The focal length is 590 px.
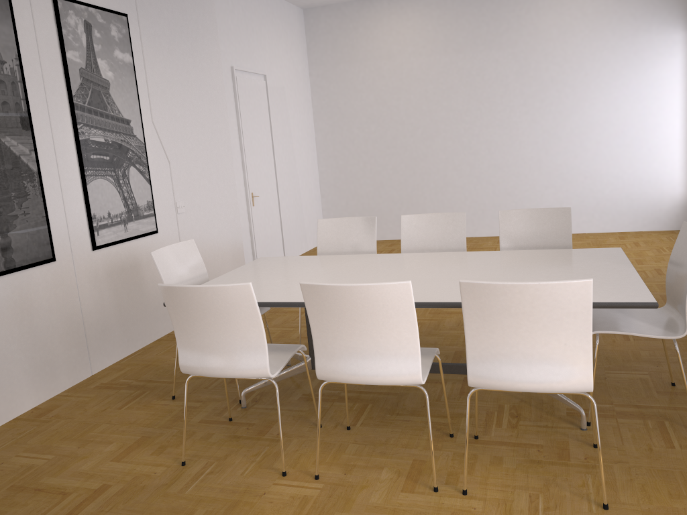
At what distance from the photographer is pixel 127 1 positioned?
4.78 m

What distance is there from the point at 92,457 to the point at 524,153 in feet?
22.3

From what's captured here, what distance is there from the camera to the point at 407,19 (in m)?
8.35

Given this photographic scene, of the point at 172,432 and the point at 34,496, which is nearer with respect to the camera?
the point at 34,496

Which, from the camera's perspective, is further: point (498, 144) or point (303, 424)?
point (498, 144)

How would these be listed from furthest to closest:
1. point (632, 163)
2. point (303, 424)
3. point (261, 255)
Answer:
point (632, 163), point (261, 255), point (303, 424)

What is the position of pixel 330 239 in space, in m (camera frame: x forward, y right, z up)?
(4.56, -0.10, 0.04)

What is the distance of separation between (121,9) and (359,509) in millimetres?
4149

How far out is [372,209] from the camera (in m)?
9.03

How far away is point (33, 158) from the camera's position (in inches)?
151

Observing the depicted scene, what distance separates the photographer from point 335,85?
8850 mm

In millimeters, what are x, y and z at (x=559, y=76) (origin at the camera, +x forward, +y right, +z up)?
(7883, 2867, 2231)

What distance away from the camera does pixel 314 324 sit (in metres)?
2.56

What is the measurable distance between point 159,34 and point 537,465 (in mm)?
4510

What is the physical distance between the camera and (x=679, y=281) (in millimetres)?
2985

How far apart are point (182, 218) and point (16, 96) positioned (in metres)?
1.92

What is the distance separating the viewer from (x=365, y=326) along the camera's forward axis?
246 centimetres

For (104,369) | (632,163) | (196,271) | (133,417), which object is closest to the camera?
(133,417)

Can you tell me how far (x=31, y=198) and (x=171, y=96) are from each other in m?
1.88

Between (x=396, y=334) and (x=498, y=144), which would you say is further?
(x=498, y=144)

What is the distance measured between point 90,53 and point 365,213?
5.28 m

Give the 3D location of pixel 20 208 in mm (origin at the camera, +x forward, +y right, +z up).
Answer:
(3726, -2023, 231)

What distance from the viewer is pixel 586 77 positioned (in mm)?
7790
